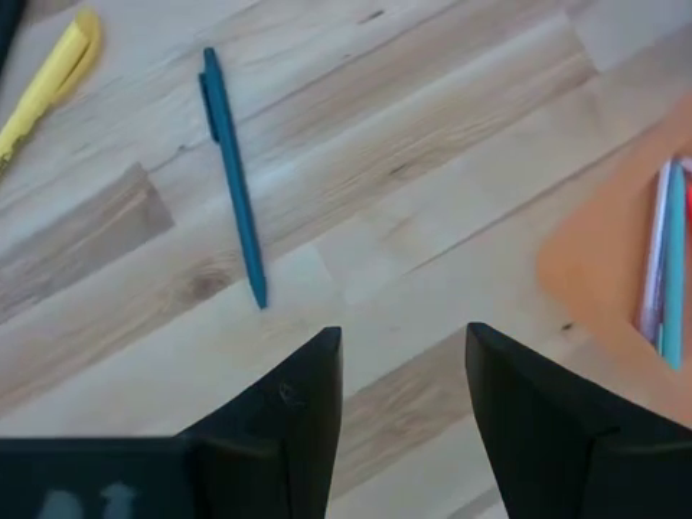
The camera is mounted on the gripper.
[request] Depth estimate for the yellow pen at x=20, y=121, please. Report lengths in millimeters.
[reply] About 248 millimeters.
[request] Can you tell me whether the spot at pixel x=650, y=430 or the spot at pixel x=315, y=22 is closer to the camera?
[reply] The spot at pixel x=650, y=430.
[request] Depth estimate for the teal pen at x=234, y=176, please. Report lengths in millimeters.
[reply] About 260 millimeters.
